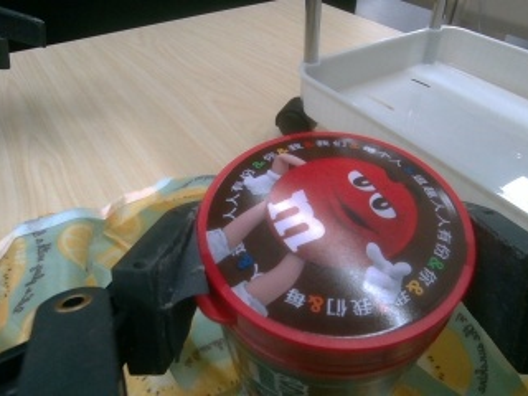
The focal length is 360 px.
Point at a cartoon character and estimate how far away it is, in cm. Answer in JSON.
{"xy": [337, 210], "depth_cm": 8.2}
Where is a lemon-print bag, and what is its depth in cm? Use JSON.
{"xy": [58, 253], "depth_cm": 17.0}
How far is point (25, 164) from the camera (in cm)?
31.4
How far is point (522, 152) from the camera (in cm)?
29.0
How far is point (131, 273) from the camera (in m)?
0.06
